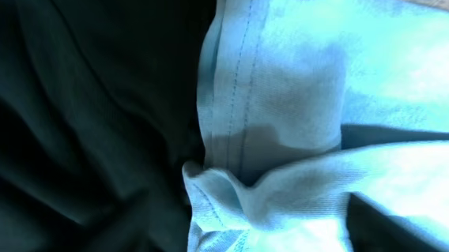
### how much do we shift the wrist sideways to center the fingers on the black cloth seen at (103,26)
Tell me briefly.
Close to 5.8 centimeters left.

### How much distance separates the camera from the black cloth? Tell me briefly.
It's 10.1 centimeters away.

### For the black cloth, give the up-or-down offset from the gripper's boresight in the wrist image. Tell me briefly.
Around 5.8 centimeters up, I think.

